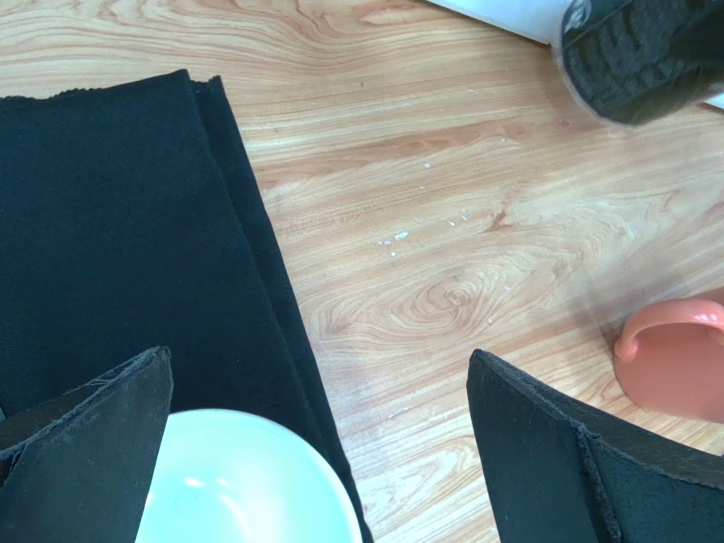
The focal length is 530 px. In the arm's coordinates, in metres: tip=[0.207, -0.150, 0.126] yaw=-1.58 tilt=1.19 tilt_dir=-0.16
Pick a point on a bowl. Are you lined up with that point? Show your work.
Bowl: at (247, 517)
Spot straight below the gripper: (241, 397)
Offset right in the picture ≈ 0.004 m
Offset up in the picture ≈ -0.053 m
Picture right, in the arm's axes = (cos(yaw), sin(yaw)) = (cos(-1.58), sin(-1.58)) = (-0.009, -1.000)
Picture up, in the arm's axes = (-sin(yaw), cos(yaw)) = (1.000, -0.009)
Move = offset right * picture right + offset up * picture up = 0.004 * (-0.009, -1.000) + (-0.053) * (1.000, -0.009) = (-0.053, -0.004) m
Goal = tip + move = (0.207, -0.150) + (-0.053, -0.004) = (0.154, -0.154) m
Distance to move = sqrt((-0.053)^2 + (-0.004)^2) = 0.053 m
Lined up (within 0.02 m)? 0.053 >= 0.02, so no
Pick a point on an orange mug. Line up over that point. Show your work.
Orange mug: at (723, 353)
Spot straight below the gripper: (241, 397)
Offset right in the picture ≈ 0.238 m
Offset up in the picture ≈ 0.025 m
Picture right, in the arm's axes = (cos(yaw), sin(yaw)) = (cos(-1.58), sin(-1.58)) = (-0.009, -1.000)
Picture up, in the arm's axes = (-sin(yaw), cos(yaw)) = (1.000, -0.009)
Move = offset right * picture right + offset up * picture up = 0.238 * (-0.009, -1.000) + 0.025 * (1.000, -0.009) = (0.023, -0.238) m
Goal = tip + move = (0.207, -0.150) + (0.023, -0.238) = (0.230, -0.388) m
Distance to move = sqrt(0.023^2 + (-0.238)^2) = 0.239 m
Lined up already (within 0.02 m)? 0.239 >= 0.02, so no
